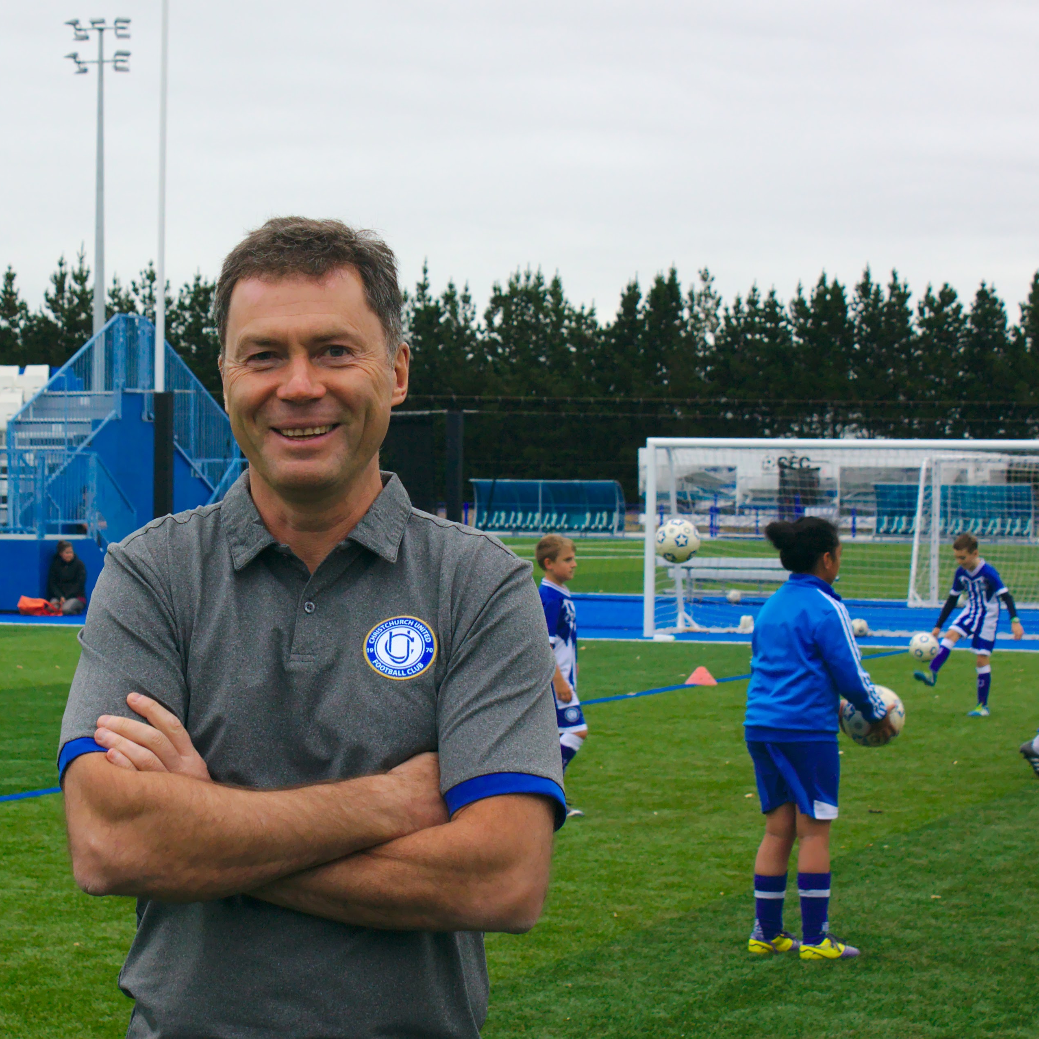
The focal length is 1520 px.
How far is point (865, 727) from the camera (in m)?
5.789
